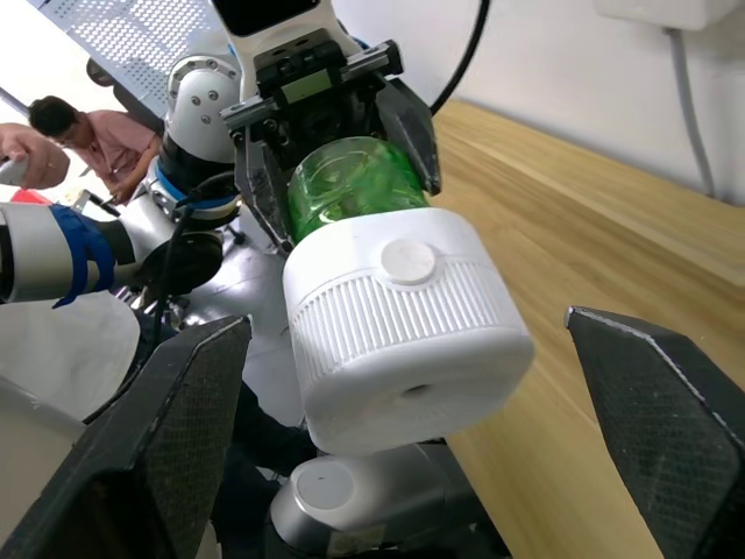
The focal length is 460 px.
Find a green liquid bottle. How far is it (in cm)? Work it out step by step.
Position in the image: (353, 177)
Endpoints: (289, 199), (410, 165)
Size in pixels = sqrt((410 - 289)^2 + (199 - 165)^2) = 126 px
Real size ≈ 4.4 cm
Distance = focal length * real size / size in pixels = 460 * 4.4 / 126 = 16.1 cm
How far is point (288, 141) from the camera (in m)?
0.195
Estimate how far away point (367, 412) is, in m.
0.104
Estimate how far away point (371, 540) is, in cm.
44.4
